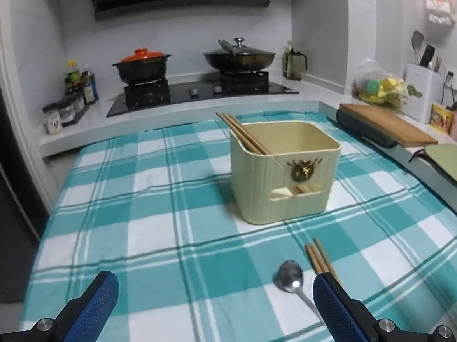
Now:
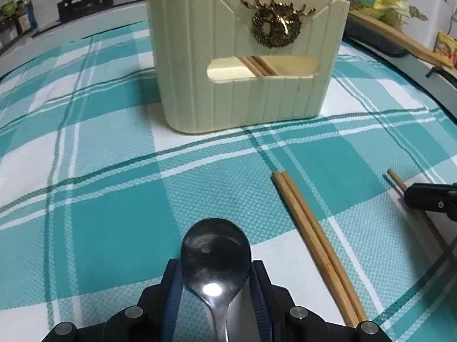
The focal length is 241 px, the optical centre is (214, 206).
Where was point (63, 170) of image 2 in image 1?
[185, 238]
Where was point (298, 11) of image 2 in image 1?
[313, 163]
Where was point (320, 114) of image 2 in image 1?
[325, 210]
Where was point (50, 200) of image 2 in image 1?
[181, 254]
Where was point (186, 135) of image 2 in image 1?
[254, 225]
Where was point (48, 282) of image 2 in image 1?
[189, 296]
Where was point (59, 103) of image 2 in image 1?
[162, 191]
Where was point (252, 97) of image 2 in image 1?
[289, 206]
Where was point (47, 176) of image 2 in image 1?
[174, 240]
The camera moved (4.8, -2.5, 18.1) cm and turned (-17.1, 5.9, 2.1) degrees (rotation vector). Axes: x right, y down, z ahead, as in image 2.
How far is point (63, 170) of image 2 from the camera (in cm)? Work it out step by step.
Same point in image 1: (185, 238)
Lens distortion: too large to triangulate
Estimated depth: about 17.5 cm
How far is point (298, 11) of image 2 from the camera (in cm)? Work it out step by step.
Same point in image 1: (313, 163)
Lens distortion: too large to triangulate
Estimated depth: about 11.6 cm
